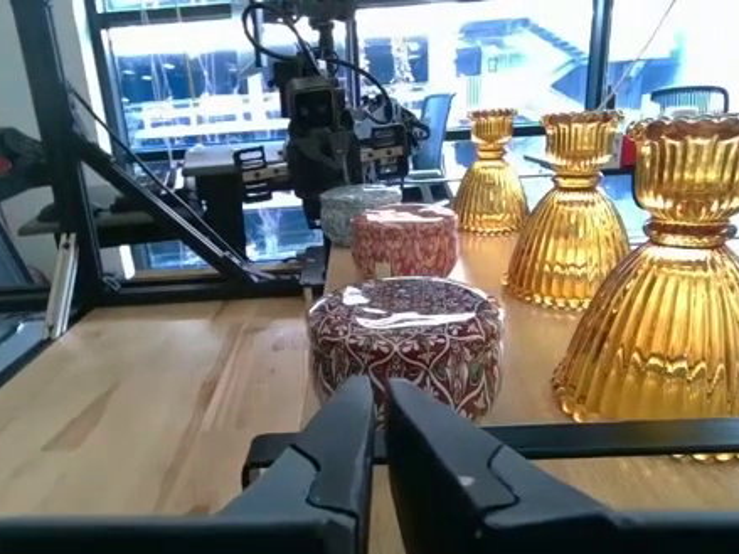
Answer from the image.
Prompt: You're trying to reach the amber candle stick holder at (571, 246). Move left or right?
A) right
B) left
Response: A) right

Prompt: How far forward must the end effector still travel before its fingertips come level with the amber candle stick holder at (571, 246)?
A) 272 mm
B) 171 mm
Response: B) 171 mm

